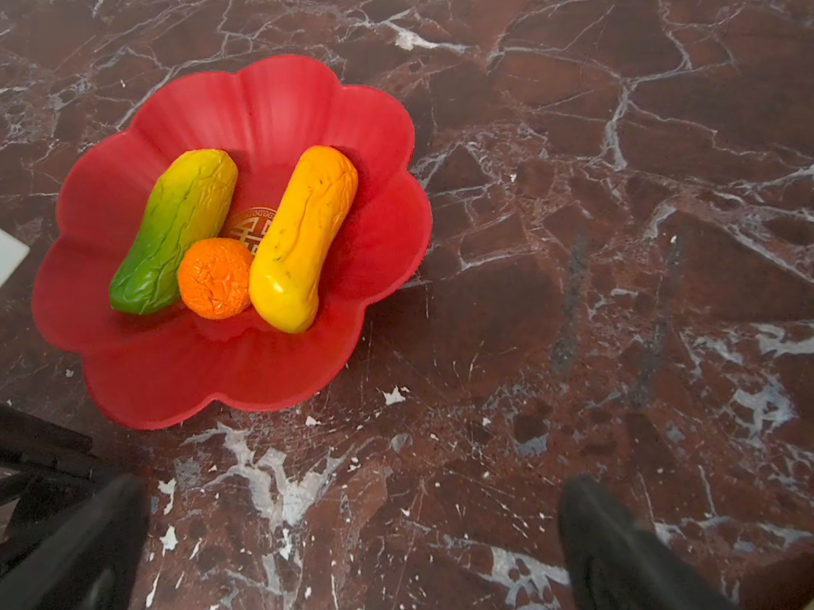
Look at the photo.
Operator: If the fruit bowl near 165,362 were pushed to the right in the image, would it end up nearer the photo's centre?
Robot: yes
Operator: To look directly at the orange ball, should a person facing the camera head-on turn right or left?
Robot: right
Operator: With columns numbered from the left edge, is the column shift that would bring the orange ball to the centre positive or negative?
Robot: positive
